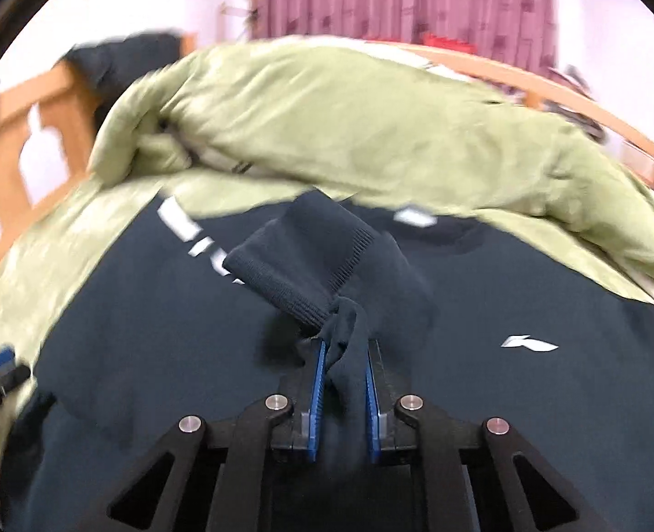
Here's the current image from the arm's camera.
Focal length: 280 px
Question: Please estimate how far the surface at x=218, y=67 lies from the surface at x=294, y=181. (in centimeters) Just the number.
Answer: 27.3

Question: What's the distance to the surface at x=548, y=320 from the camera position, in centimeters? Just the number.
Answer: 18.6

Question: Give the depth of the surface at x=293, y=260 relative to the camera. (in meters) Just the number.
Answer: 0.153

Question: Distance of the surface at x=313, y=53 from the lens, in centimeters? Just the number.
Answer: 41.5

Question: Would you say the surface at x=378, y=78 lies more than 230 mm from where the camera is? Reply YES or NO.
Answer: YES.

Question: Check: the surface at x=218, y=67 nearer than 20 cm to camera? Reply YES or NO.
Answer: NO.

